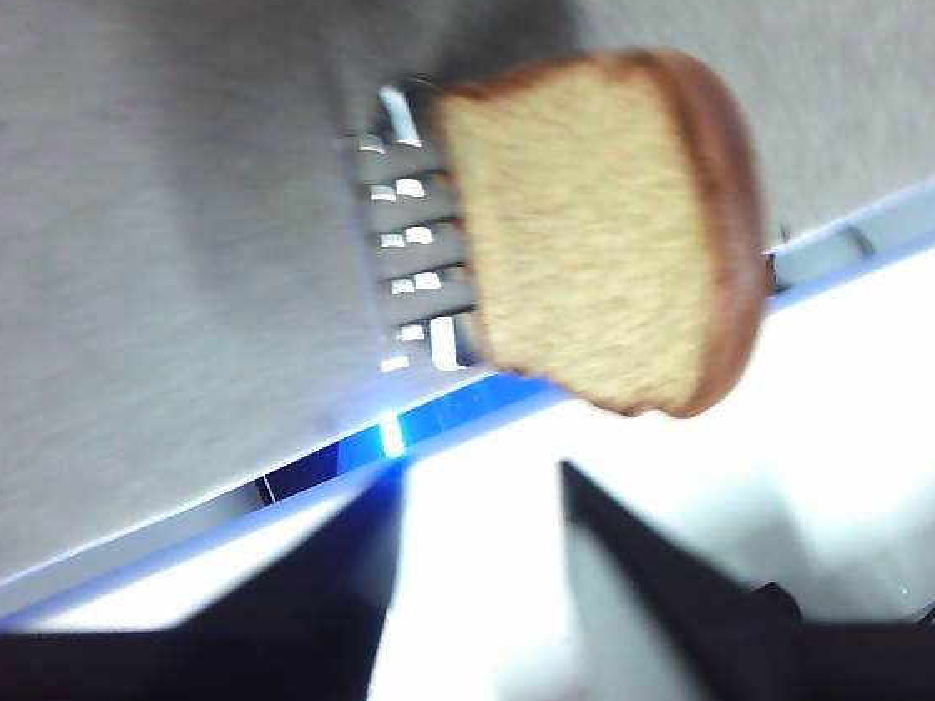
Operator: Pushing it away from the image centre, which direction does the crust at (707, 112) go: right or left?
Robot: right
Operator: Is nudging the crust to the right in the camera frame the way to close the gap between it and the gripper?
Robot: no
